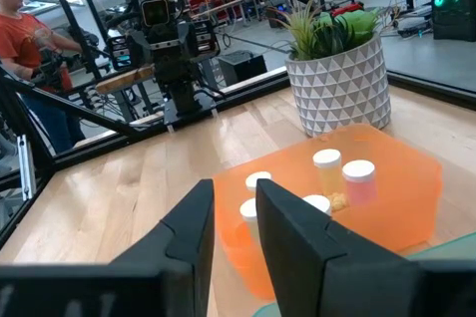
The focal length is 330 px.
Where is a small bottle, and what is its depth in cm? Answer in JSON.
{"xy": [357, 170], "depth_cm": 28.8}
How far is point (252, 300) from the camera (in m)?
0.280
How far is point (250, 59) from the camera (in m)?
2.221
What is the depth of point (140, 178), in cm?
58.1
